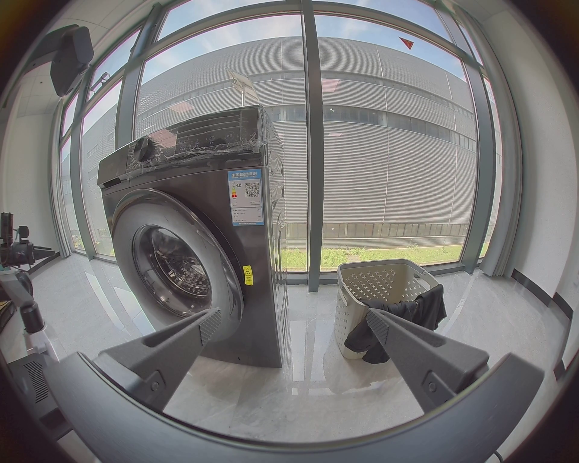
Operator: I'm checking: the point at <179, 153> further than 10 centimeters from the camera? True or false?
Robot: true
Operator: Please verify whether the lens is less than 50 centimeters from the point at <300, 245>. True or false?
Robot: false
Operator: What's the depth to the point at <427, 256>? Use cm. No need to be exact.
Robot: approximately 99 centimeters
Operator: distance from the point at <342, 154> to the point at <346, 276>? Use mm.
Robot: approximately 654 millimeters
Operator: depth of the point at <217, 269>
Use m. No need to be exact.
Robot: approximately 0.30 meters
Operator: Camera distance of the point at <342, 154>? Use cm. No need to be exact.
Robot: approximately 81 centimeters
